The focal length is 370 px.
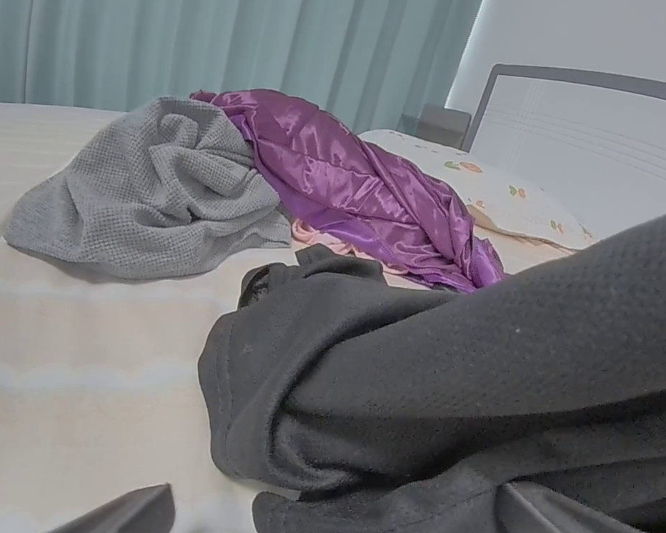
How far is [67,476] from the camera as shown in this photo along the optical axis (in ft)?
0.358

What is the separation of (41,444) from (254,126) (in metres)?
0.292

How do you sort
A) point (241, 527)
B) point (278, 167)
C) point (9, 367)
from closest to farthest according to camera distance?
point (241, 527), point (9, 367), point (278, 167)

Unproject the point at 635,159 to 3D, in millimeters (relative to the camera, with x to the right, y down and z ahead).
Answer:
(673, -258, 679)

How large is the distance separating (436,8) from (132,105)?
1272 millimetres

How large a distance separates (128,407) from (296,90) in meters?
1.479

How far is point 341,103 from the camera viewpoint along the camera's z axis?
4.914 feet

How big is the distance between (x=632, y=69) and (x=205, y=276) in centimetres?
105.8

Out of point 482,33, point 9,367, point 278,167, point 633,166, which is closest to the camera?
point 9,367

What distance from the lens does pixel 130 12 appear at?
1.125 meters

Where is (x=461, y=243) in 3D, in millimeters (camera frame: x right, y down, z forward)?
(131, -25, 368)

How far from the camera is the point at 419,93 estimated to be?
5.131ft

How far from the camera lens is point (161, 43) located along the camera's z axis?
3.961ft

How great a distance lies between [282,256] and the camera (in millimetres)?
337

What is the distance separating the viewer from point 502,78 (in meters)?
1.153

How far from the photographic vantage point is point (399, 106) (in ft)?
5.179

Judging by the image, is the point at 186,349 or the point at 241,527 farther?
the point at 186,349

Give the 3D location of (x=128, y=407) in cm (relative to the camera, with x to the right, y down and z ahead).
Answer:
(-9.4, 6.2, 14.7)

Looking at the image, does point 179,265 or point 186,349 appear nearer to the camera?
point 186,349

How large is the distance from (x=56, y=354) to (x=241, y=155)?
0.225 meters

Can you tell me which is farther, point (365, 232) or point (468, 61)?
point (468, 61)

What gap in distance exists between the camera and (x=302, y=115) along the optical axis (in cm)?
38.0

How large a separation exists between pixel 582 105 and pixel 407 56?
846mm
